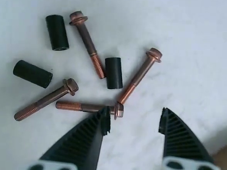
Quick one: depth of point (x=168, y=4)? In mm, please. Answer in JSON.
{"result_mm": 203}

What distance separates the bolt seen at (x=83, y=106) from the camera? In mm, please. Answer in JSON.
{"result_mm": 190}

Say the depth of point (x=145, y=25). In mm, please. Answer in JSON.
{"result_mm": 201}

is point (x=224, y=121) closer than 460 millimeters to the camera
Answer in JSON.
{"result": true}

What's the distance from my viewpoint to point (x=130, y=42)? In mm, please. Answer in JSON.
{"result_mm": 200}

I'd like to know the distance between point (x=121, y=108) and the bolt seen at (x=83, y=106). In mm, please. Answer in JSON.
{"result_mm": 42}

